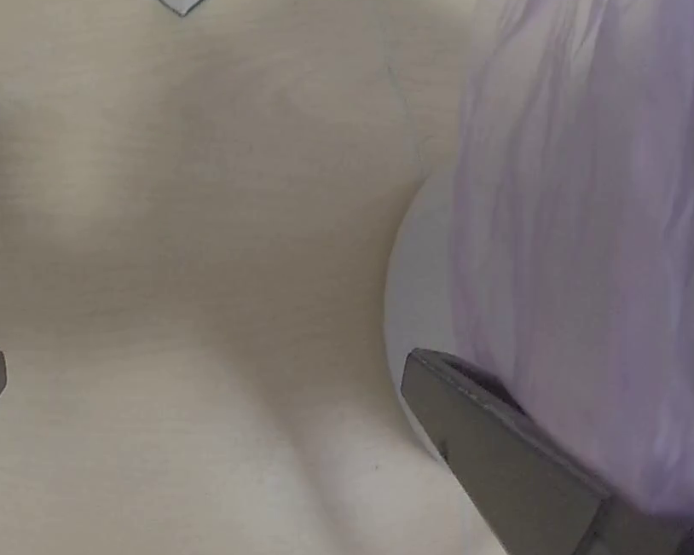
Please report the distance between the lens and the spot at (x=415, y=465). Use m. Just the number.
0.224
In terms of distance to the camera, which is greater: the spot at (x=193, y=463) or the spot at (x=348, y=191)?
spot at (x=348, y=191)
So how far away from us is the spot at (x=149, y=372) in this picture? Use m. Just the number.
0.178
